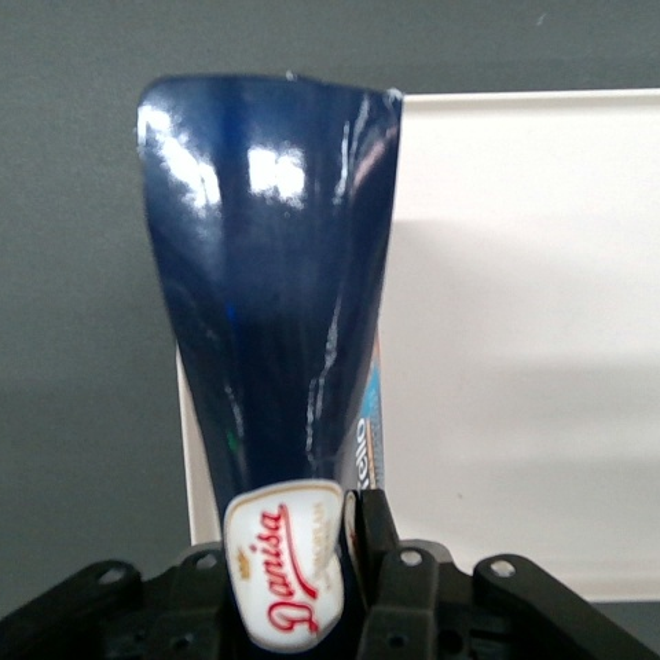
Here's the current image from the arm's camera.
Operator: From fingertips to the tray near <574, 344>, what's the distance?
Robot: ~16.7 cm.
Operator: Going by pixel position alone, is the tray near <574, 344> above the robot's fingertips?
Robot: Yes.
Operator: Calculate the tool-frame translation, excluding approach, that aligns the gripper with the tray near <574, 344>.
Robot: 12.2 cm right, 3.1 cm up.
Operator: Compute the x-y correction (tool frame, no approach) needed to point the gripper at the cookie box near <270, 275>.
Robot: 0.4 cm left, 7.4 cm up.
